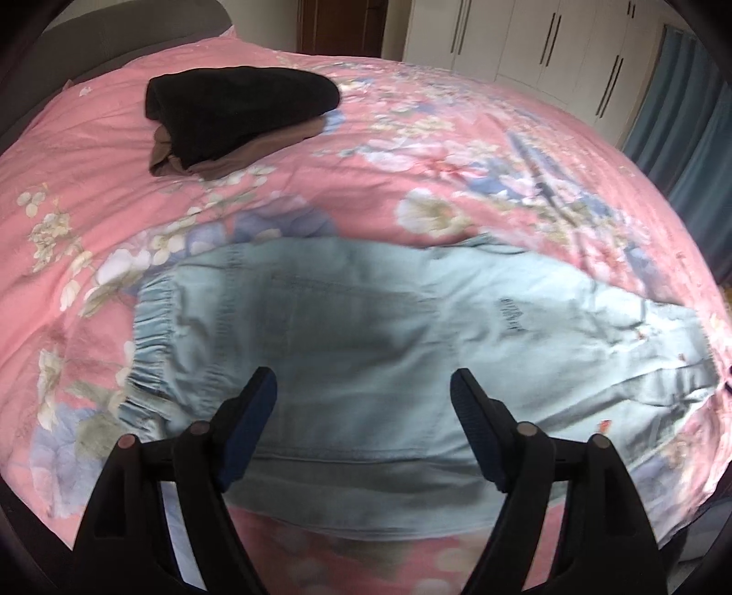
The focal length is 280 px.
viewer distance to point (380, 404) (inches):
5.7
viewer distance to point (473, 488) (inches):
4.6
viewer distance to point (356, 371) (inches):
6.0
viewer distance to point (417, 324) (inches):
6.7
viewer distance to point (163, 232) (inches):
8.6
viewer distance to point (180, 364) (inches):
5.0
